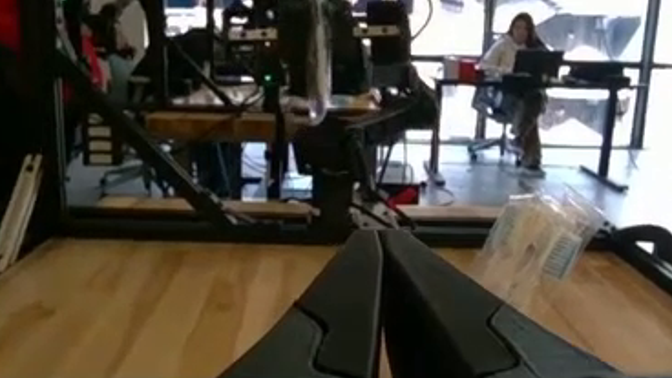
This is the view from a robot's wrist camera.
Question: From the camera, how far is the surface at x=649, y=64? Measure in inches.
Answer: 165.6

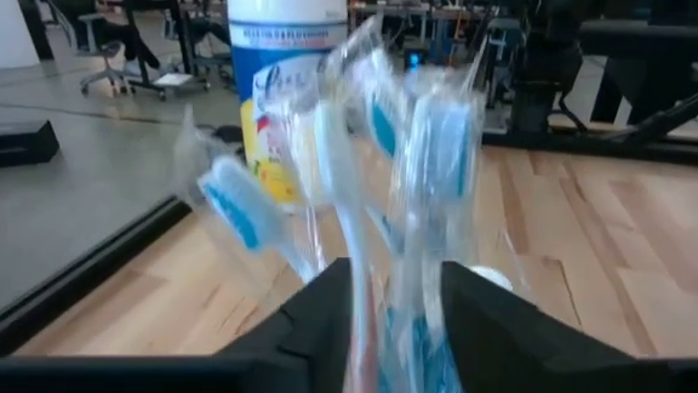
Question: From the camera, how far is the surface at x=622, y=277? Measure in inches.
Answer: 12.5

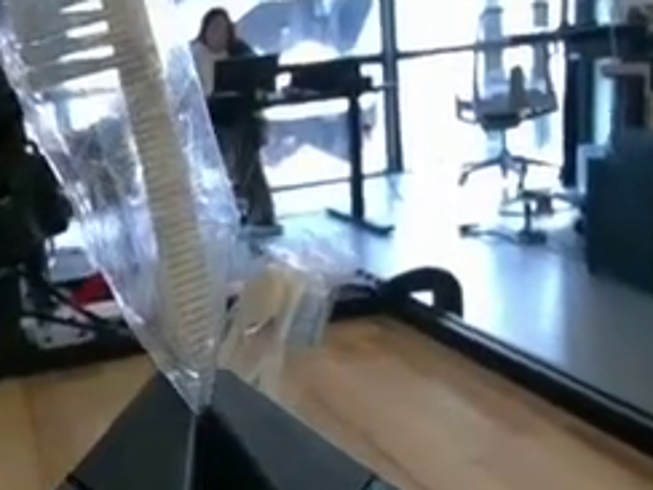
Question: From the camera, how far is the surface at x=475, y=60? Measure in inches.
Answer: 188.6

